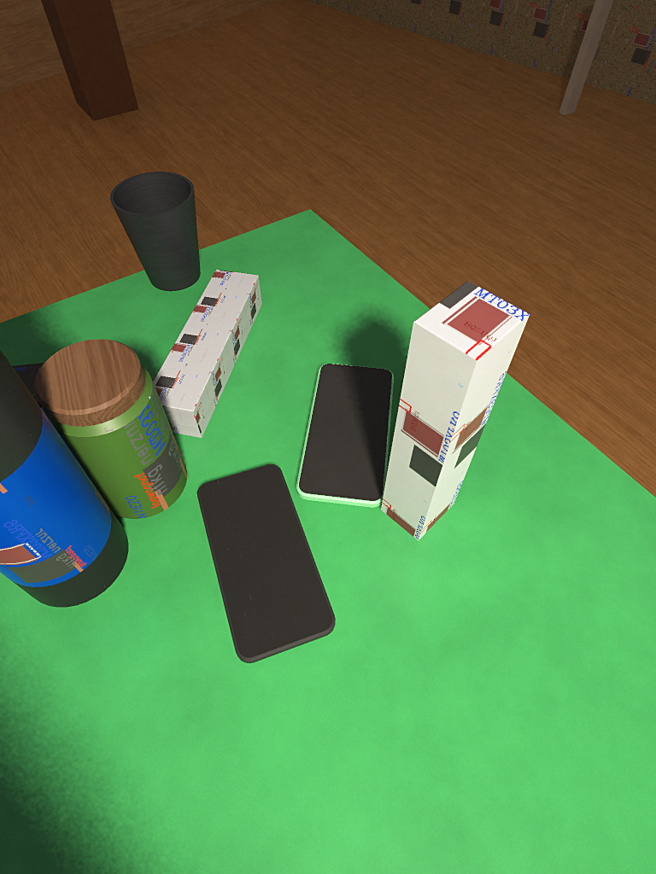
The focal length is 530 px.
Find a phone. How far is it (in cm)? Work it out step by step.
Position in the image: (263, 564)
Edges: (217, 577), (308, 544)
Size in the image = sqrt((308 - 217)^2 + (577 - 544)^2) = 97 px
Actual size: about 6.9 cm
Depth = focal length * actual size / size in the image = 530 * 6.9 / 97 = 37.7 cm
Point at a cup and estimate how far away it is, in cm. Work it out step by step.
Position in the image: (161, 231)
Edges: (132, 245), (196, 214)
Size in the image = sqrt((196 - 132)^2 + (245 - 214)^2) = 71 px
Actual size: about 7.0 cm
Depth = focal length * actual size / size in the image = 530 * 7.0 / 71 = 52.3 cm
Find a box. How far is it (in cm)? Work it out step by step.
Position in the image: (207, 351)
Edges: (178, 337), (235, 363)
Size in the image = sqrt((235 - 178)^2 + (363 - 337)^2) = 63 px
Actual size: about 5.7 cm
Depth = focal length * actual size / size in the image = 530 * 5.7 / 63 = 48.0 cm
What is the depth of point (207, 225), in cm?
225.9
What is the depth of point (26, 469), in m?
0.267
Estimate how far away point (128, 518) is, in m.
0.406
